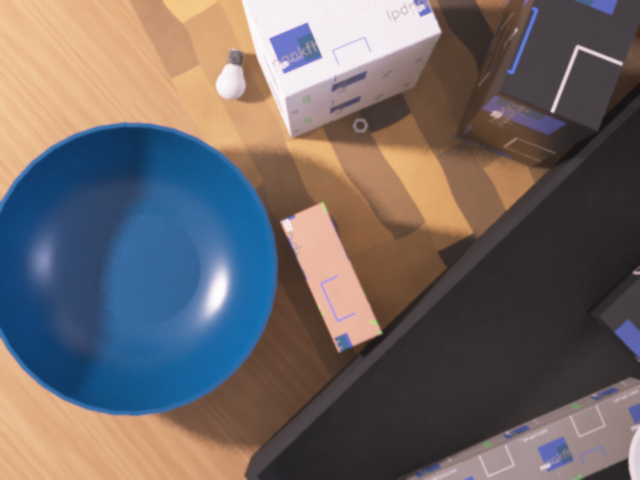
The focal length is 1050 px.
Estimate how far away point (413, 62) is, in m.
0.66
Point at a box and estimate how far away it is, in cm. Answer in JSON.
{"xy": [339, 53], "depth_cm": 59.6}
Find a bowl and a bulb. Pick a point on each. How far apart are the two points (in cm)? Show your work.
Bowl: at (133, 269), depth ≈ 75.8 cm
Bulb: at (232, 76), depth ≈ 74.7 cm
Difference in the image plane ≈ 15.5 cm
Depth difference = 75.8 - 74.7 = 1.1 cm
Distance = √(difference in the image plane² + depth difference²) = √(15.5² + 1.1²) = 15.5 cm
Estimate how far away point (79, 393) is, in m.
0.71
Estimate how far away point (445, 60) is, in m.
0.77
